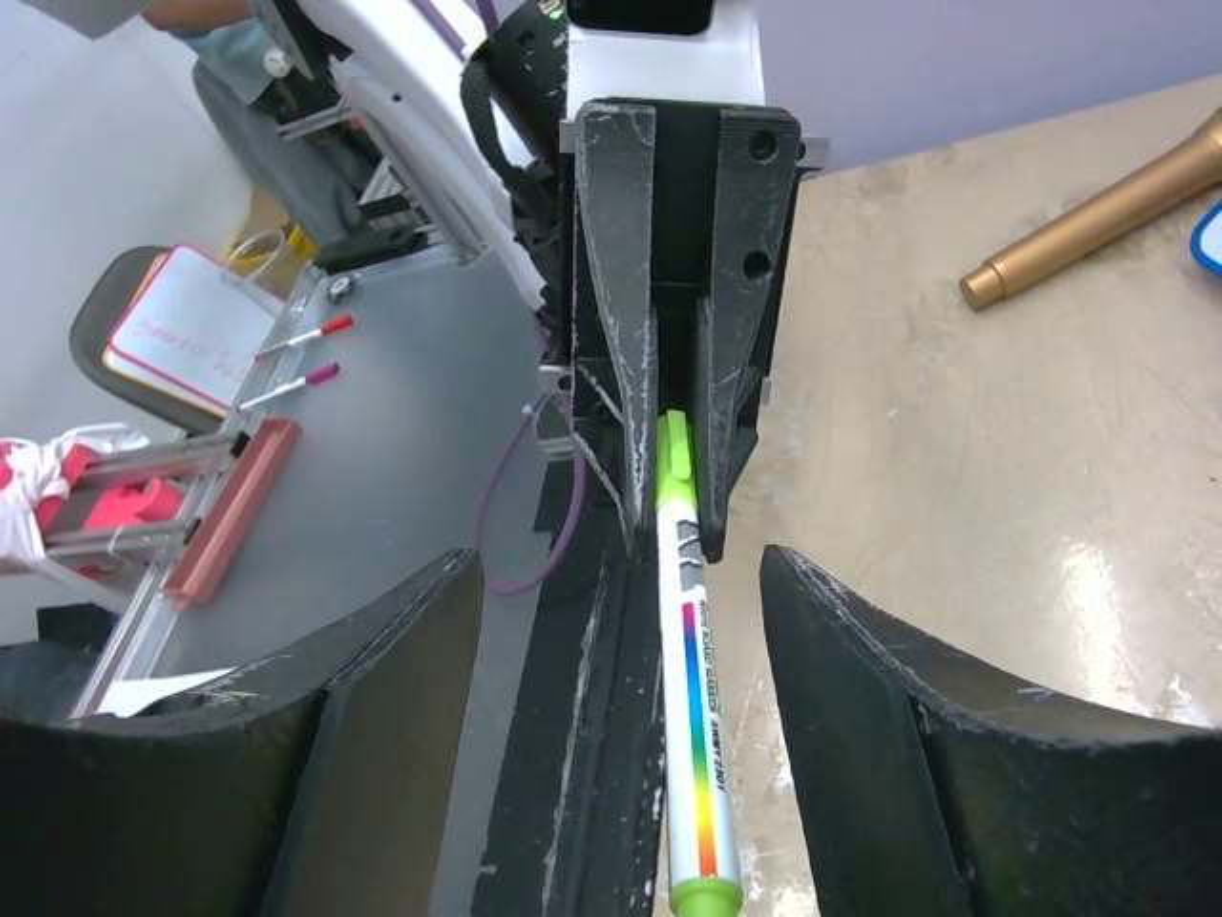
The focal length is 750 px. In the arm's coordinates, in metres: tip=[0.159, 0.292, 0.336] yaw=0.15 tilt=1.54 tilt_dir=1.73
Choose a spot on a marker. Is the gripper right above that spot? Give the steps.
Marker: pixel (707, 883)
Going straight down, the gripper lands at: (866, 860)
Error right in the image ≈ 0.014 m, after correcting for the viewing angle (in raw pixels, the point is left of the landing spot)
Error up in the image ≈ -0.059 m
Image right, in the arm's axes = (cos(yaw), sin(yaw)) = (cos(0.15), sin(0.15)) = (0.989, 0.149)
Image up, in the arm's axes = (-sin(yaw), cos(yaw)) = (-0.149, 0.989)
Move = error right * image right + error up * image up = 0.014 * (0.989, 0.149) + (-0.059) * (-0.149, 0.989) = (0.023, -0.056) m
Goal = tip + move = (0.159, 0.292) + (0.023, -0.056) = (0.182, 0.236) m
Distance to move = sqrt(0.023^2 + (-0.056)^2) = 0.061 m
Lined up (within 0.02 m)? 0.061 >= 0.02, so no
